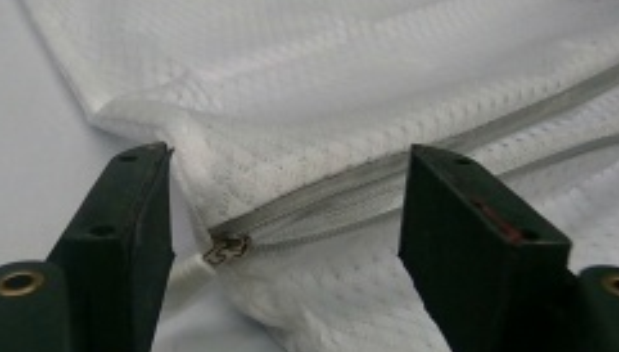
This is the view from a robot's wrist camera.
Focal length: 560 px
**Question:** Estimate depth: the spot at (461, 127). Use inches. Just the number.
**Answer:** 8.2

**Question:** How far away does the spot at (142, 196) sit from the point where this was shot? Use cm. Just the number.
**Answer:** 8.3

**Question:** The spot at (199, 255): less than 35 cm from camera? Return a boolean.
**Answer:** True

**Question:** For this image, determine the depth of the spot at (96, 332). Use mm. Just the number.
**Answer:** 71

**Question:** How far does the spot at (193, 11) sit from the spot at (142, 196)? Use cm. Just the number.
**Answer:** 19.9

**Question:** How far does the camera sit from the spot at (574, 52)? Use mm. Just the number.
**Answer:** 242

